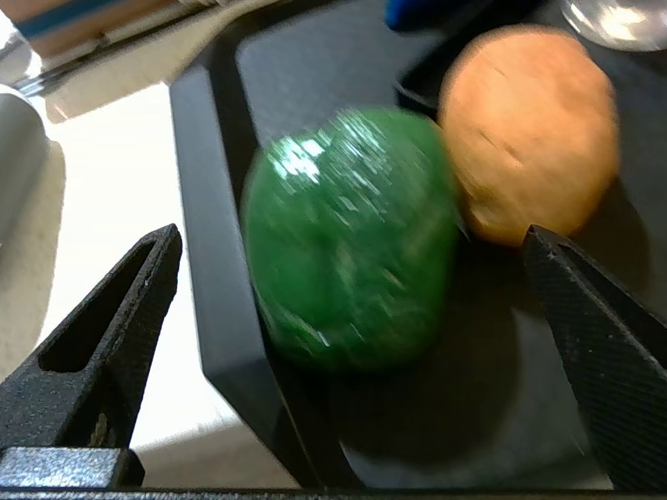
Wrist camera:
How far is the black tray at (x=218, y=208) from where the picture was taken?
A: 11 cm B: 3 cm C: 20 cm D: 6 cm
Answer: C
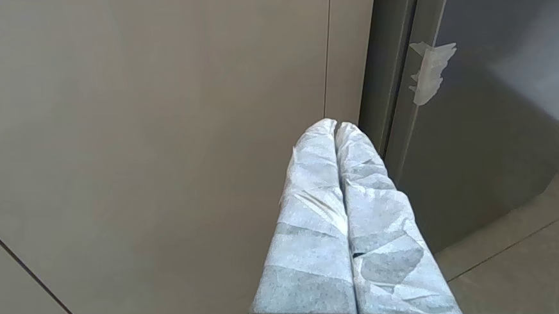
How far is pixel (x=542, y=145) from where the picture was taken?
A: 56 cm B: 91 cm
Answer: B
